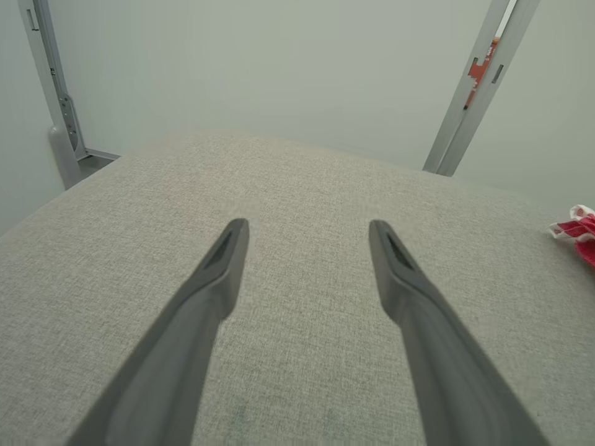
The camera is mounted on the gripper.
Input: camera-to-surface at x=52, y=35 minus camera-to-surface at x=454, y=336? Roughly is fine.
Output: Approx. 651mm
Input: Please determine whether the surface at x=502, y=82 is closer to the camera than the surface at x=211, y=62.
Output: Yep
Input: Which of the surface at x=248, y=155 and the surface at x=527, y=23 is at the front, depth-wise?
Output: The surface at x=248, y=155
